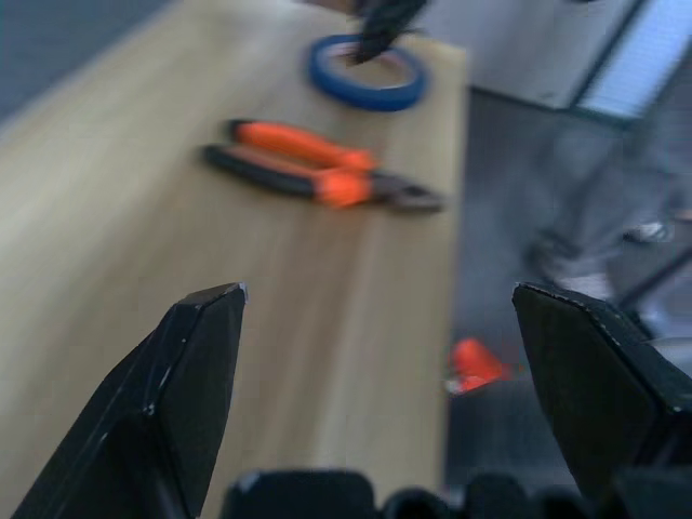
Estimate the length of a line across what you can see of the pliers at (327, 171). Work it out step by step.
True size ~ 15.5 cm
Edge pixels: (230, 141), (443, 207)
Apparent size = sqrt((443 - 230)**2 + (207 - 141)**2) = 223 px
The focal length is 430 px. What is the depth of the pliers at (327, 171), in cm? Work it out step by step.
Distance = focal length * true size / apparent size = 430 * 15.5 / 223 = 29.9 cm
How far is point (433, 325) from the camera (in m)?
0.237
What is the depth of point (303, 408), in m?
0.197
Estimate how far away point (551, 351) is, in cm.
8.7
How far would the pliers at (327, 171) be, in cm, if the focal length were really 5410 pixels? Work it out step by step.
Distance = focal length * true size / apparent size = 5410 * 15.5 / 223 = 376.0 cm
